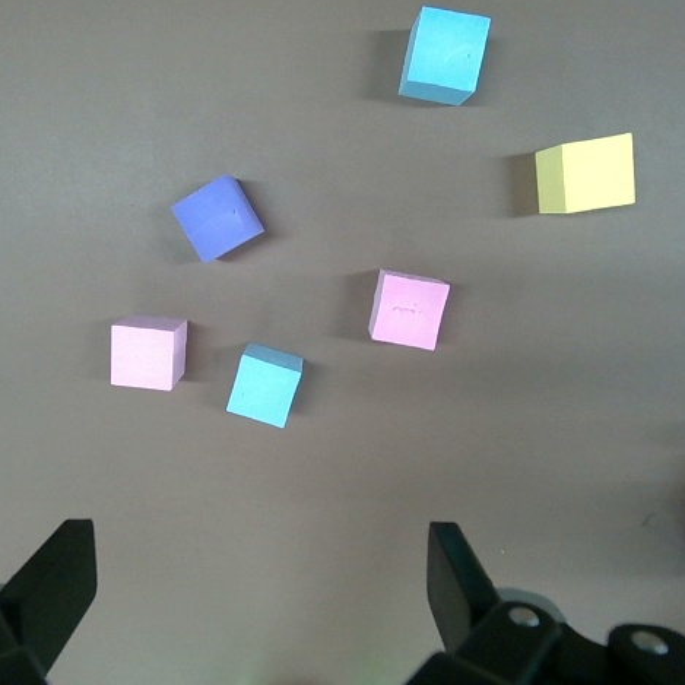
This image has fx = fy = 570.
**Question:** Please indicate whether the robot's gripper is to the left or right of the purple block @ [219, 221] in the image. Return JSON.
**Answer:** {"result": "right"}

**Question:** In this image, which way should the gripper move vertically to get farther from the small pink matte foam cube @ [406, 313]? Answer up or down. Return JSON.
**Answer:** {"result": "down"}

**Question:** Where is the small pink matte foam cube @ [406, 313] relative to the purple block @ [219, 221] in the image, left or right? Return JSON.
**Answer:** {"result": "right"}

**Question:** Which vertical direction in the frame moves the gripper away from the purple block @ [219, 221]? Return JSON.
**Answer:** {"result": "down"}

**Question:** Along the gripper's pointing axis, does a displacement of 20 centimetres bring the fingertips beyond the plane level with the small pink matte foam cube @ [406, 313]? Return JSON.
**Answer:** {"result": false}

